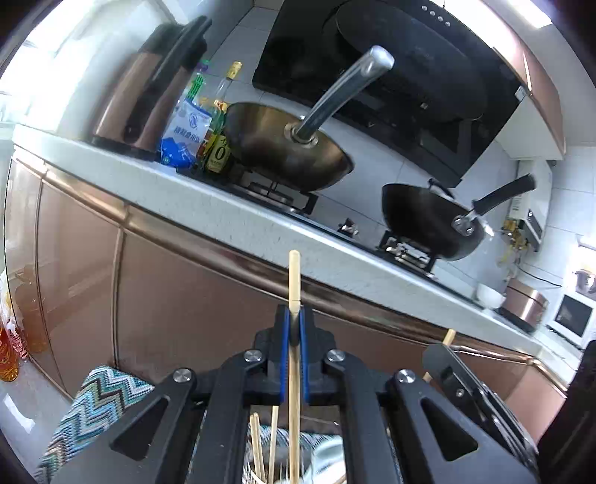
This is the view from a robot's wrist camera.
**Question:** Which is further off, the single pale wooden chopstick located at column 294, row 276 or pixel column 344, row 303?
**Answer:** Pixel column 344, row 303

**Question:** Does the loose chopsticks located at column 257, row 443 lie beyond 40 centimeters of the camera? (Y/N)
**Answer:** N

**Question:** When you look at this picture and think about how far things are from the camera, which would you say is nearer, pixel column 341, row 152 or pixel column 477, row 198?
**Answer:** Pixel column 341, row 152

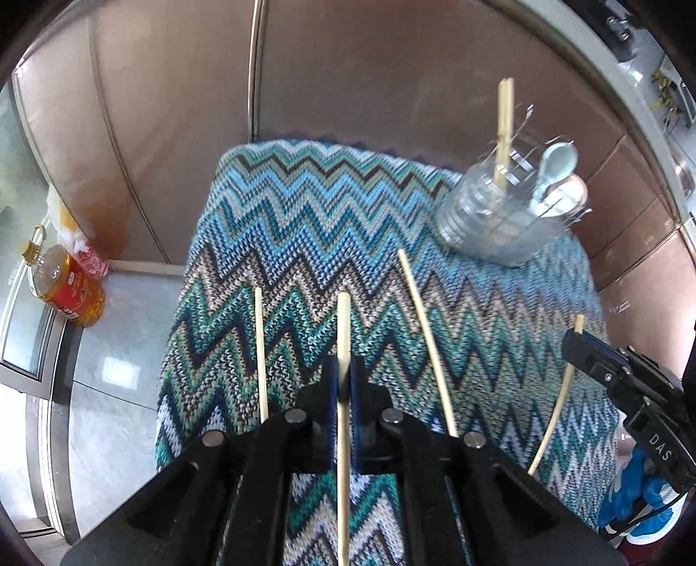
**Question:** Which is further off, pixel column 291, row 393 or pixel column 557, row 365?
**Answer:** Pixel column 557, row 365

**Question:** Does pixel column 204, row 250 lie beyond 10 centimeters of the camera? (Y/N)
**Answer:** Y

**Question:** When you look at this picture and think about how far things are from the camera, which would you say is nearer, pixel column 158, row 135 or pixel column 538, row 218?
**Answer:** Pixel column 538, row 218

